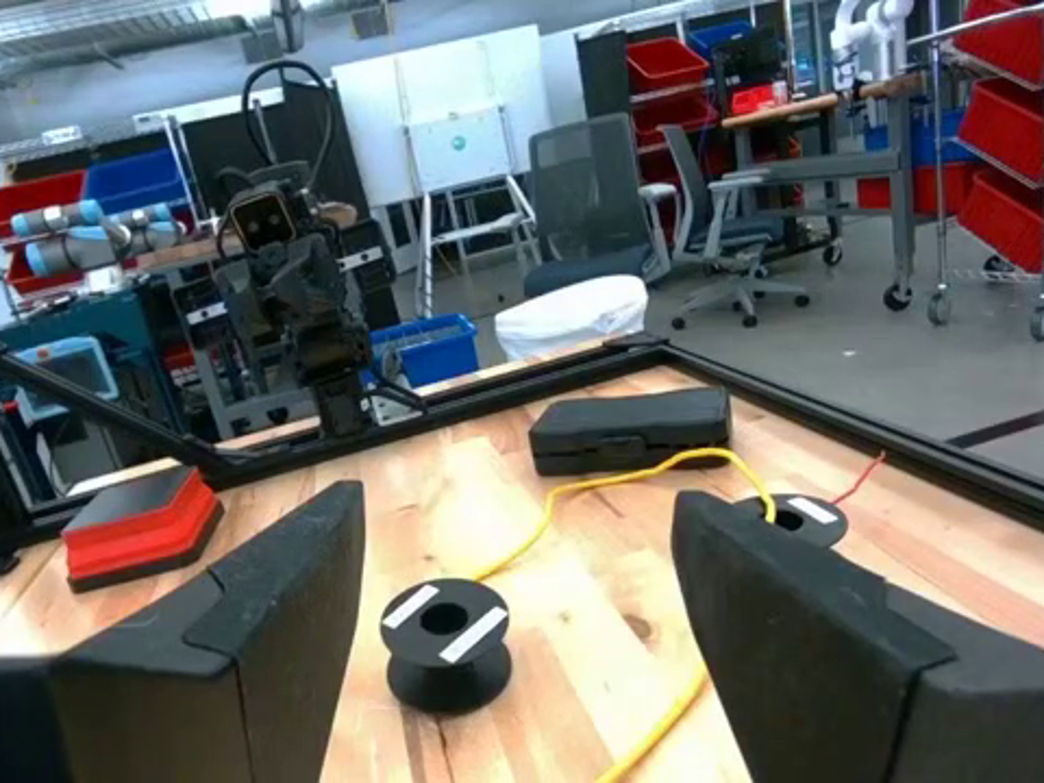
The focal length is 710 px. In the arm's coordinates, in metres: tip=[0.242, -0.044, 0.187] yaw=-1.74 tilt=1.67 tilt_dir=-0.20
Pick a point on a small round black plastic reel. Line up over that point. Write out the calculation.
Small round black plastic reel: pixel (446, 616)
Going straight down, the gripper lands: below the picture
Offset right in the picture ≈ -0.056 m
Offset up in the picture ≈ 0.236 m
Picture right, in the arm's axes = (cos(yaw), sin(yaw)) = (cos(-1.74), sin(-1.74)) = (-0.168, -0.986)
Picture up, in the arm's axes = (-sin(yaw), cos(yaw)) = (0.986, -0.168)
Move = offset right * picture right + offset up * picture up = -0.056 * (-0.168, -0.986) + 0.236 * (0.986, -0.168) = (0.242, 0.016) m
Goal = tip + move = (0.242, -0.044) + (0.242, 0.016) = (0.484, -0.028) m
Distance to move = sqrt(0.242^2 + 0.016^2) = 0.243 m
Lined up before the move (within 0.02 m)? 0.243 >= 0.02, so no
